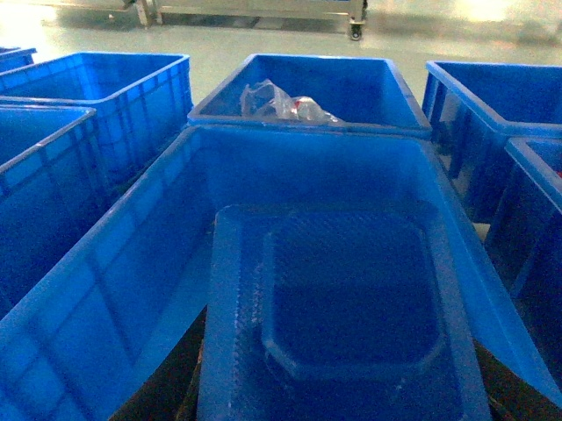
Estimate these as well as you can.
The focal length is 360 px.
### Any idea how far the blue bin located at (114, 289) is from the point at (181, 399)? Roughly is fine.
I'd say 11 inches.

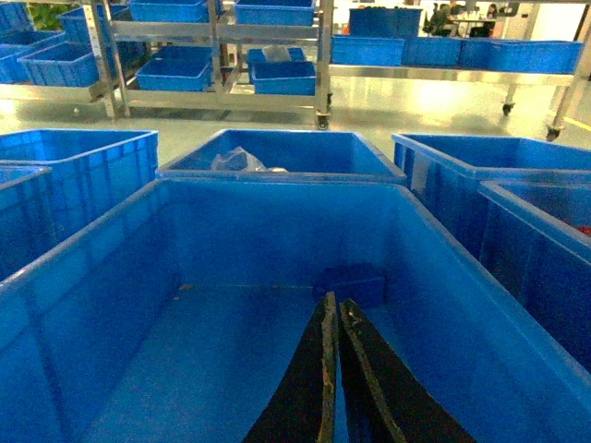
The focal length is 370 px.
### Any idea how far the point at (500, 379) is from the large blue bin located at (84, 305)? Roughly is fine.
I'd say 12 inches.

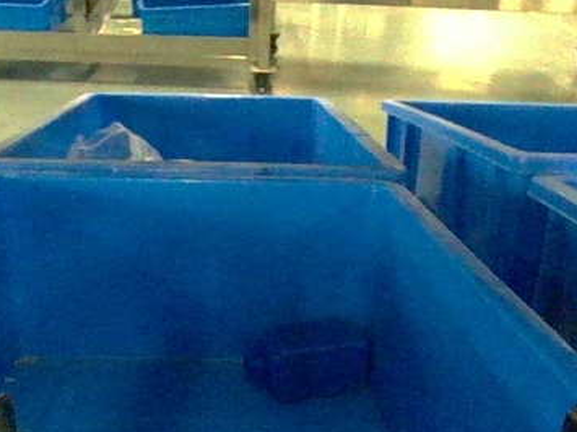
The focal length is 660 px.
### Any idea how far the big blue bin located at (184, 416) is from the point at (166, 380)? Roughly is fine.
I'd say 2 inches.

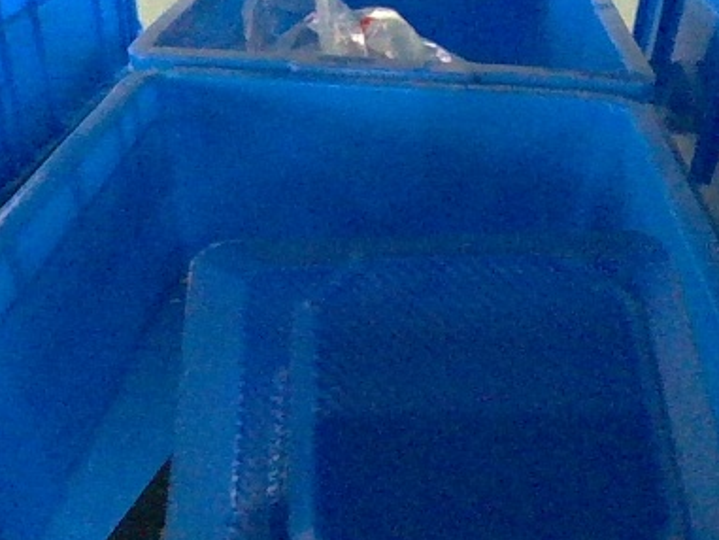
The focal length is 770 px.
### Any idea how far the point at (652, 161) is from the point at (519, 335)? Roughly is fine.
I'd say 15 inches.

